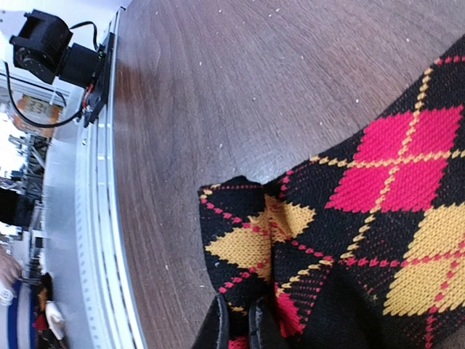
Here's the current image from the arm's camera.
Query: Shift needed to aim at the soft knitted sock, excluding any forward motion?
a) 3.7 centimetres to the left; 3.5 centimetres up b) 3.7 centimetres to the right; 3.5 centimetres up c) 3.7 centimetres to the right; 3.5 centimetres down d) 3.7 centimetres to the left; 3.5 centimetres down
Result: b
